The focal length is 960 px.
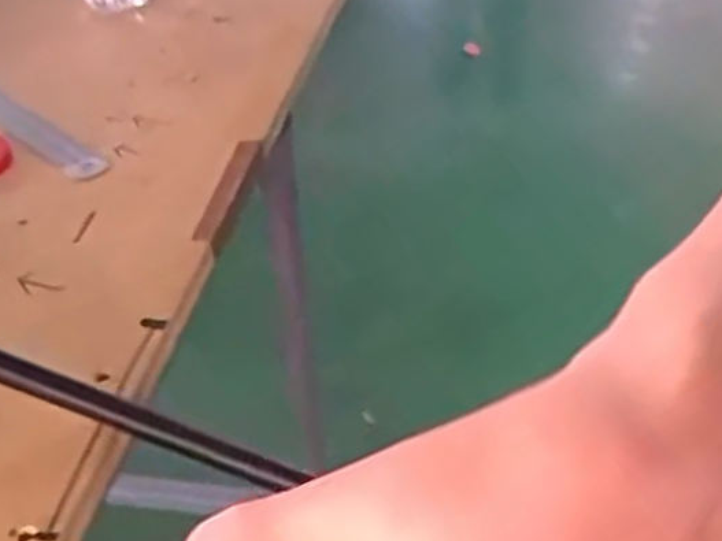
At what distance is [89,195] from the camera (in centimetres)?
63.2

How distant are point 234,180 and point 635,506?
497mm

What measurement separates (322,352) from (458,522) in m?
1.859

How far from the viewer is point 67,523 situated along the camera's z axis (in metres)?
0.411

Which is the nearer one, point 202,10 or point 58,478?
point 58,478

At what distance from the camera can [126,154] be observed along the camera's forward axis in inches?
25.69

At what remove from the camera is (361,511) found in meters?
0.161

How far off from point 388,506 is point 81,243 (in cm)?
45.9

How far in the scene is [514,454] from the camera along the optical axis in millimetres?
160

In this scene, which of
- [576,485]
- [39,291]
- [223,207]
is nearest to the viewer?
[576,485]

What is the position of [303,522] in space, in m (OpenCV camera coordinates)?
(-0.010, 0.043, 0.165)

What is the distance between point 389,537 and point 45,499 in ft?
0.998

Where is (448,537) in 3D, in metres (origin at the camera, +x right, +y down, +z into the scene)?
(0.014, 0.042, 0.152)

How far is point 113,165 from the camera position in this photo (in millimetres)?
648

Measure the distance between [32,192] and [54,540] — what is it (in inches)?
11.52

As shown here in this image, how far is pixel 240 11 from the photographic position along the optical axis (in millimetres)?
869

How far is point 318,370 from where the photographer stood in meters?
2.019

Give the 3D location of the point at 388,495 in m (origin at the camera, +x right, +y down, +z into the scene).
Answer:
(0.005, 0.038, 0.162)

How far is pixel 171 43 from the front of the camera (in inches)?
32.21

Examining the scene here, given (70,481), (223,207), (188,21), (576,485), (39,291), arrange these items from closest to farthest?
(576,485) < (70,481) < (39,291) < (223,207) < (188,21)

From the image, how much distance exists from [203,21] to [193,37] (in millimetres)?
32

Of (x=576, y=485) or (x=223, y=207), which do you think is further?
(x=223, y=207)

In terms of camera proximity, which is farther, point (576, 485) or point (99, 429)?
point (99, 429)
